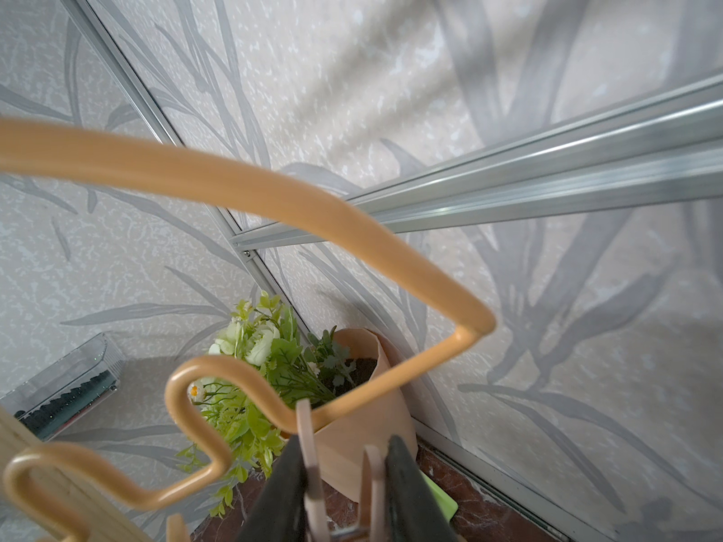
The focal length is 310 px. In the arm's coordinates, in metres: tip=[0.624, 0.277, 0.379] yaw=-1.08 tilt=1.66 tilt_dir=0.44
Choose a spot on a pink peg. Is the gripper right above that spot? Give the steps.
Pink peg: at (308, 446)
Going straight down, the gripper lands at: (345, 446)
Offset right in the picture: about -0.004 m
Offset up in the picture: about -0.009 m
Picture right, in the arm's axes = (cos(yaw), sin(yaw)) = (cos(-1.08), sin(-1.08)) = (0.471, -0.882)
Picture up, in the arm's axes = (-sin(yaw), cos(yaw)) = (0.882, 0.471)
Move = offset right * picture right + offset up * picture up = -0.004 * (0.471, -0.882) + (-0.009) * (0.882, 0.471) = (-0.010, -0.001) m
Target = tip + move = (0.624, 0.277) + (-0.010, -0.001) = (0.614, 0.276) m
Length of the move = sqrt((-0.010)^2 + (-0.001)^2) = 0.010 m
Lined up (within 0.02 m)? 0.010 < 0.02, so yes
